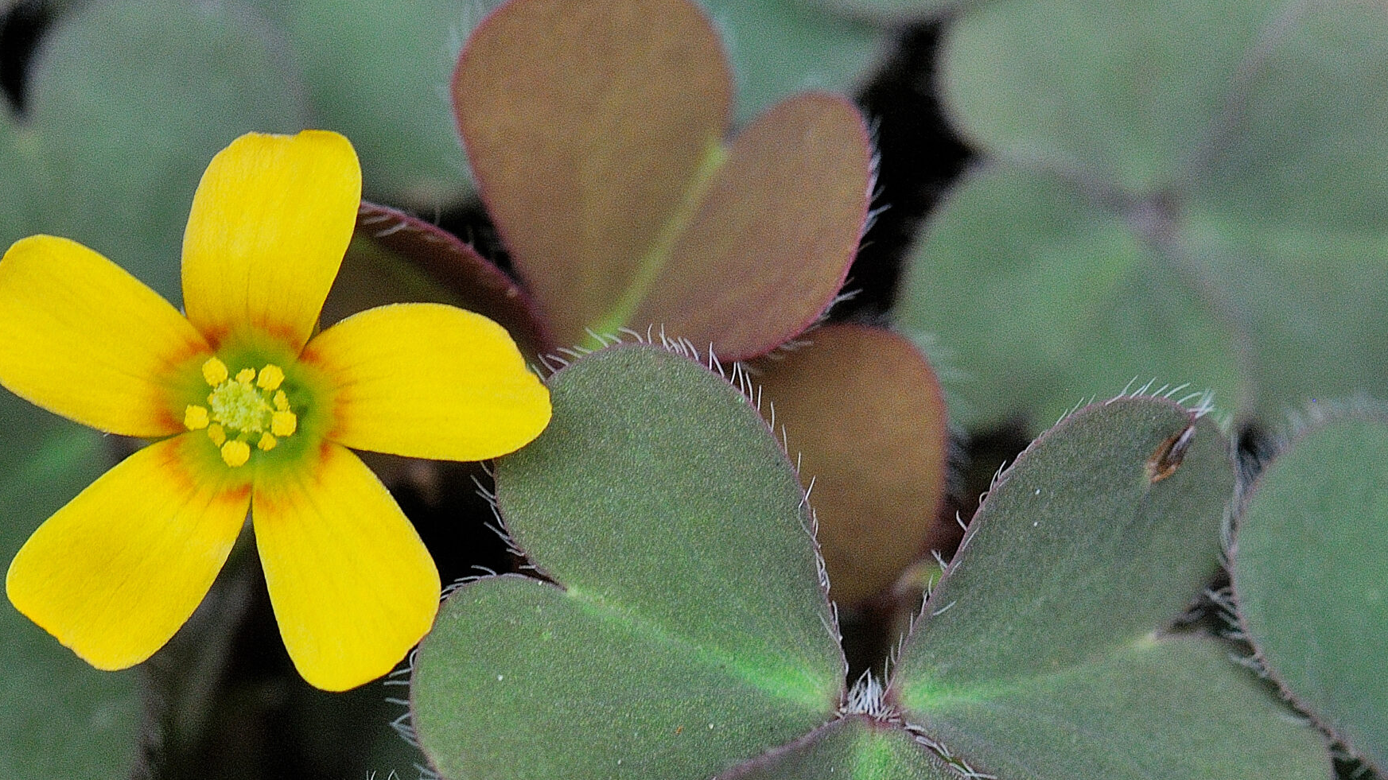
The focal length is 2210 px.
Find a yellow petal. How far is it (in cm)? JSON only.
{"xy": [428, 382], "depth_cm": 4.4}
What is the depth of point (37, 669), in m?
0.052
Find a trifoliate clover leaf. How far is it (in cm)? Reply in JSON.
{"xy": [861, 778], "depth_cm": 4.4}
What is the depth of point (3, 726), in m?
0.052
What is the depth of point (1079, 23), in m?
0.063
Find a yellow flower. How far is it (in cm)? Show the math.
Location: (245, 420)
Opposite edges: (216, 155), (310, 680)
Size in the image = √((310 - 216)² + (680 - 155)²) = 533 px
True size ≈ 1.1 cm
Depth = focal length · true size / size in the image = 2210 · 1.1 / 533 = 4.6 cm
